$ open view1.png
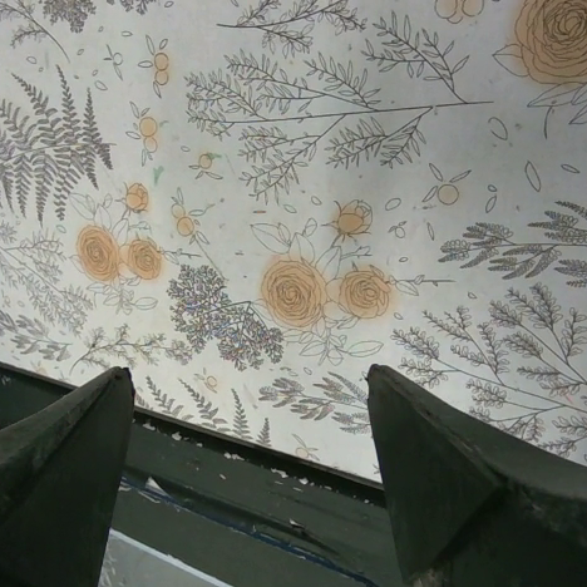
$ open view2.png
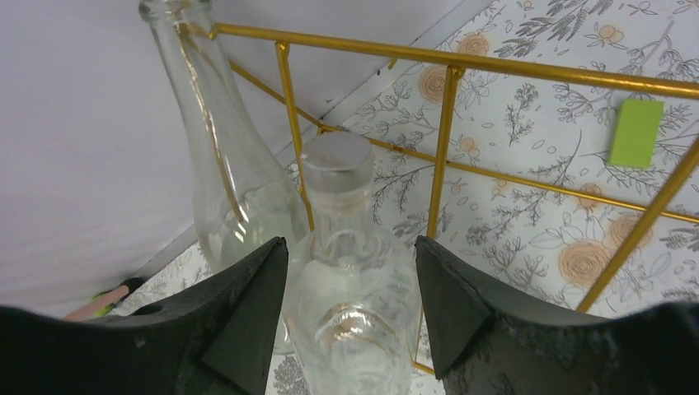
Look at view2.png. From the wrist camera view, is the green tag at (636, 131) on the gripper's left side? no
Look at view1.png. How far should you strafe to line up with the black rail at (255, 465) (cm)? Probably 0.3 cm to the right.
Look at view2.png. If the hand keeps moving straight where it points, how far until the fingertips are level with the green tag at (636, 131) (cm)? 13.2 cm from the fingertips.
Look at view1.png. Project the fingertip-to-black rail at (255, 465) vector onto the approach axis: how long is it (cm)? Close to 6.8 cm.
